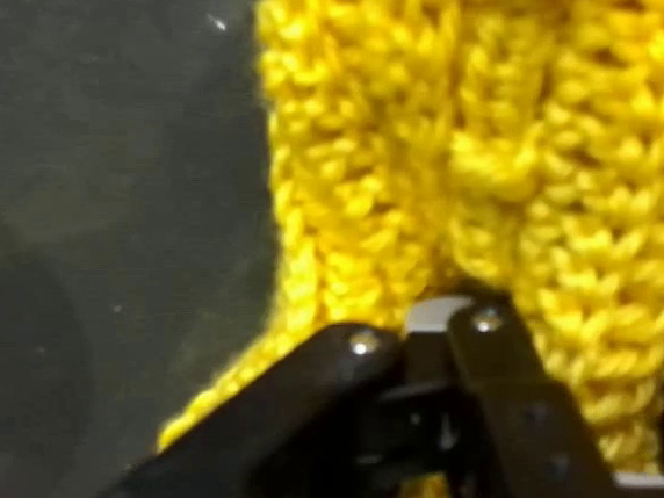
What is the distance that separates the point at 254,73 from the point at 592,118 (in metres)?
0.07

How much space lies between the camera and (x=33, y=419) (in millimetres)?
182

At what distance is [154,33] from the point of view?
0.15 meters

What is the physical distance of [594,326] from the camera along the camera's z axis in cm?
12.2

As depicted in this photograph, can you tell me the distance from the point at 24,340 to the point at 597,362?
0.11 meters

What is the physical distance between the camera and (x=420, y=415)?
0.12 metres

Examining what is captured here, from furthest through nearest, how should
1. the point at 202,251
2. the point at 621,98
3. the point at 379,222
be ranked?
the point at 202,251 → the point at 379,222 → the point at 621,98

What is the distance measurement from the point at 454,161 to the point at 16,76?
8.3 cm

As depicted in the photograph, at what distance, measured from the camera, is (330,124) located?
12.7cm

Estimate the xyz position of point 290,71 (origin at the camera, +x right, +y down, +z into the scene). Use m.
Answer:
(-0.006, -0.026, 0.125)

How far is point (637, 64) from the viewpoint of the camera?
10.7cm

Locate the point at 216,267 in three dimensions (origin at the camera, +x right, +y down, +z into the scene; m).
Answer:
(-0.023, 0.004, 0.173)

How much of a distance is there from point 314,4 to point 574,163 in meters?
0.04

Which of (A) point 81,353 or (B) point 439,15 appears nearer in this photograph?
(B) point 439,15

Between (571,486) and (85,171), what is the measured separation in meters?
0.11

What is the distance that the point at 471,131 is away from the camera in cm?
11.9

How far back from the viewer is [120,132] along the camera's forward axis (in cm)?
16.1

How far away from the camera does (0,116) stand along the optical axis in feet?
0.52

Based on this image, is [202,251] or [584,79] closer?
[584,79]

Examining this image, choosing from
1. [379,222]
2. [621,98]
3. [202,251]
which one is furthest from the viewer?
[202,251]

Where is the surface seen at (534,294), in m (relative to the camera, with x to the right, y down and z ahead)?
(0.030, 0.007, 0.125)

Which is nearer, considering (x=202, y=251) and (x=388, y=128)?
(x=388, y=128)

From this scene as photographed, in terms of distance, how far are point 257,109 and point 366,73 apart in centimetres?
4.6
